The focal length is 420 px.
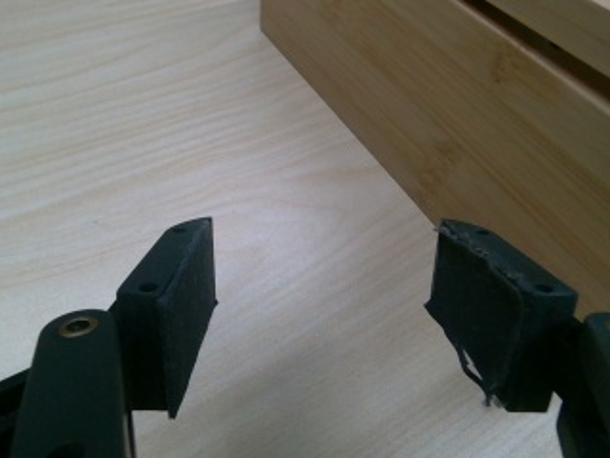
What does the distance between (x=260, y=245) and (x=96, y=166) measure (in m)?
0.08

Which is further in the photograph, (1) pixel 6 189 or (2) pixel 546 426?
(1) pixel 6 189

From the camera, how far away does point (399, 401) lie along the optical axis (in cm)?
12.8

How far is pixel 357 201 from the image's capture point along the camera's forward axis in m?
0.17

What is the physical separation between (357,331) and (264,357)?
0.106 feet

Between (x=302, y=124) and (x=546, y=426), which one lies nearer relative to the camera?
(x=546, y=426)

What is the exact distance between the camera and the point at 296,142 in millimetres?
187

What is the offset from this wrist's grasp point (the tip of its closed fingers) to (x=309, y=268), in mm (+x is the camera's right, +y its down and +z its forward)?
(-4, 7, 38)

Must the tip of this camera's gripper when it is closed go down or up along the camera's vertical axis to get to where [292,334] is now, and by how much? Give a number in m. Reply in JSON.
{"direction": "down", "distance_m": 0.028}

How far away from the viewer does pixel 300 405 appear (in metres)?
0.12

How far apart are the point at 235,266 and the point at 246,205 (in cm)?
2.8

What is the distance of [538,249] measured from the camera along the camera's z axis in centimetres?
12.8

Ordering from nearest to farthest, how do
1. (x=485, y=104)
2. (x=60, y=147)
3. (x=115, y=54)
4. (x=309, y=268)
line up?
(x=485, y=104)
(x=309, y=268)
(x=60, y=147)
(x=115, y=54)

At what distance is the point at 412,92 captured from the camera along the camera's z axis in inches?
5.88

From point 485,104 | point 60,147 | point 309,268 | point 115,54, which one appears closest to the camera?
point 485,104

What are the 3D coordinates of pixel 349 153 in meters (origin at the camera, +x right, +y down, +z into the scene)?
(0.020, -0.034, 0.186)

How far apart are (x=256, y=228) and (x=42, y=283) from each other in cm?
7.6

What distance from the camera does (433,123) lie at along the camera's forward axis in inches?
5.74

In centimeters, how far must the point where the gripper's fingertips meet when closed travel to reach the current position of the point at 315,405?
4.8

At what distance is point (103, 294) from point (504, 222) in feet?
0.44

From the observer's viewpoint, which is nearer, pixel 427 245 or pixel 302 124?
pixel 427 245

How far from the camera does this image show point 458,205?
5.94 inches

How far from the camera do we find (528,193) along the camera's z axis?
0.405 ft

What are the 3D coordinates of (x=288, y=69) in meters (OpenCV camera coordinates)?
(-0.009, -0.083, 0.216)

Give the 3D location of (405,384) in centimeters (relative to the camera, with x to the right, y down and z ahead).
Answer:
(3.2, 4.9, 13.2)

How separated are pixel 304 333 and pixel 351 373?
0.065 ft

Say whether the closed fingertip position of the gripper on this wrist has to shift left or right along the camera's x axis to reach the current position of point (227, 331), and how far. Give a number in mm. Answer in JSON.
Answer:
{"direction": "left", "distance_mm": 31}
